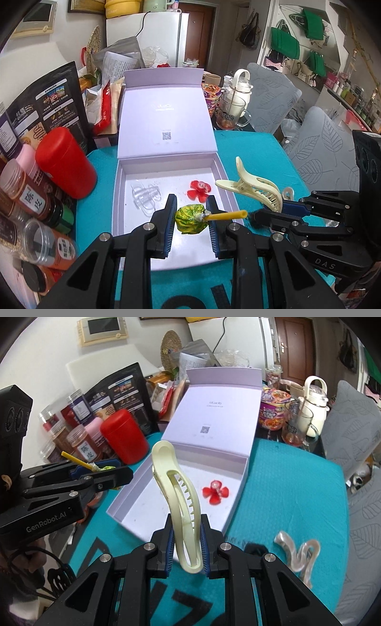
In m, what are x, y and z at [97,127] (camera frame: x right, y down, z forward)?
(-0.242, -0.088, 0.324)

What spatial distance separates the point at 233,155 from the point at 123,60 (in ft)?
1.509

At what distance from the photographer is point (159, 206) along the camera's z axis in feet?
0.949

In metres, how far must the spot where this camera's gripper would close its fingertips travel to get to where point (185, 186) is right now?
0.196

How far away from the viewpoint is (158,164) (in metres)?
0.324

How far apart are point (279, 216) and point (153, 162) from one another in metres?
0.266

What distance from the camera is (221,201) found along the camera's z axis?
30.8 cm

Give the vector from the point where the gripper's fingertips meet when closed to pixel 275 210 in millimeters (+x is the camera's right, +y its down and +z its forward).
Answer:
(93, 19, 2)

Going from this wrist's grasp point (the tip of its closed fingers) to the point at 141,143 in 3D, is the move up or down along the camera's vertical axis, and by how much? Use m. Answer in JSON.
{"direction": "up", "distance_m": 0.073}

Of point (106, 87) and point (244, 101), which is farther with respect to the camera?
point (244, 101)

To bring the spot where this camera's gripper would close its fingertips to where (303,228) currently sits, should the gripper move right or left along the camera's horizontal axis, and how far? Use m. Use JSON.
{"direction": "right", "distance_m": 0.101}

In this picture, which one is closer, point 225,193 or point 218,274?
point 218,274

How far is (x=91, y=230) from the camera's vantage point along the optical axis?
231 mm

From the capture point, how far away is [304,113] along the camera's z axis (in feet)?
4.489

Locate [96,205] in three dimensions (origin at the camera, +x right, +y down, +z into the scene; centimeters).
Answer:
(-21.1, 10.0, 27.1)

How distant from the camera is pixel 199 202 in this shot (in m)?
0.304

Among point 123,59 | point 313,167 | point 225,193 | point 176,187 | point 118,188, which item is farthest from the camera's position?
point 313,167

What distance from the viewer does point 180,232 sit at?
10.14 inches

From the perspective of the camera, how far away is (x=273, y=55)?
4.093ft

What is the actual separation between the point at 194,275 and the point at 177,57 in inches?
41.51

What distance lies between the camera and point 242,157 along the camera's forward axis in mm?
397

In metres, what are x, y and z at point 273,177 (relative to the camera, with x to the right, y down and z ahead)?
(0.239, 0.046, 0.365)

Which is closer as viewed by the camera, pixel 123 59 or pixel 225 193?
pixel 225 193

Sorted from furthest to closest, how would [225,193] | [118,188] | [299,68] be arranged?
[299,68], [225,193], [118,188]

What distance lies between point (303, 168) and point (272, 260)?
55.0 centimetres

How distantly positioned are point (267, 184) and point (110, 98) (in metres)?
0.401

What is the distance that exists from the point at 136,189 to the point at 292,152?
56.5 cm
